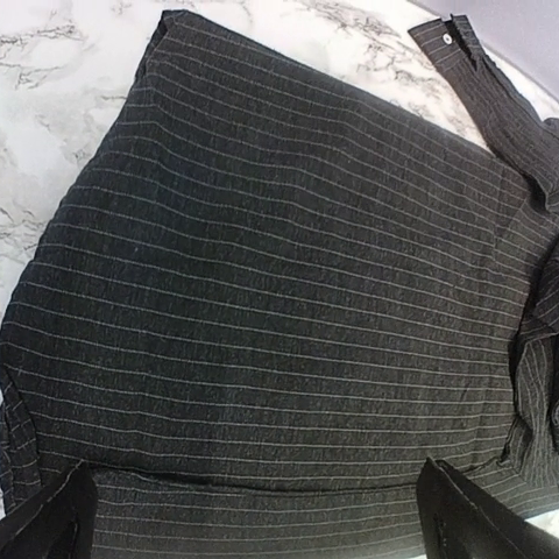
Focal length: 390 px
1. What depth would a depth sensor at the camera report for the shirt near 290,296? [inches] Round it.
Around 9 inches
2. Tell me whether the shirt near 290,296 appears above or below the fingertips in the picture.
Above
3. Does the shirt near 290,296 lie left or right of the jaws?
Right
